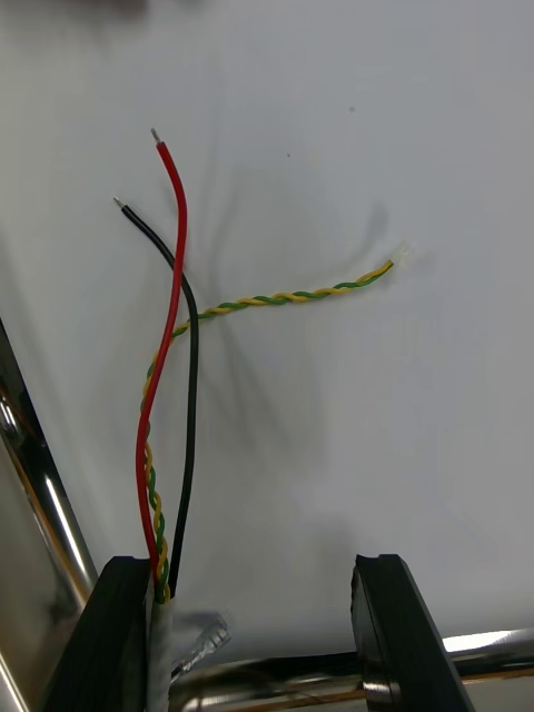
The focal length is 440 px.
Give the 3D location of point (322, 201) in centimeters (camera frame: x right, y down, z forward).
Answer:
(1.5, -3.7, 10.5)

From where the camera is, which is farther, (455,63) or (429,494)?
(429,494)

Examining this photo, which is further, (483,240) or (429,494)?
(429,494)

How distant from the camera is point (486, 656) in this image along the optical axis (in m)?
0.138

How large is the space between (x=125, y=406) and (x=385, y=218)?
0.084 m

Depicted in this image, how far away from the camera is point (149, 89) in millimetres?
99

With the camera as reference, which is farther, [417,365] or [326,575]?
[326,575]

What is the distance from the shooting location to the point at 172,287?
0.364 feet

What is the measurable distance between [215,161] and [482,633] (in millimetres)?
164

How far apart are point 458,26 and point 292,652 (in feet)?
0.597

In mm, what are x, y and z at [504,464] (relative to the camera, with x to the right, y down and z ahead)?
(70, 31, 124)

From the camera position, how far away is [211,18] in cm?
9.5

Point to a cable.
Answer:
(160, 366)

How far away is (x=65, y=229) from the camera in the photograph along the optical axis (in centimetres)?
10.9

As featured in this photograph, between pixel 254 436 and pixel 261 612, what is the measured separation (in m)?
0.064

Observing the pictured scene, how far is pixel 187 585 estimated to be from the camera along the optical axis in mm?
140

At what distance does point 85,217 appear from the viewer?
108 mm

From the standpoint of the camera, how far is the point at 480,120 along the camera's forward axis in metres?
0.099
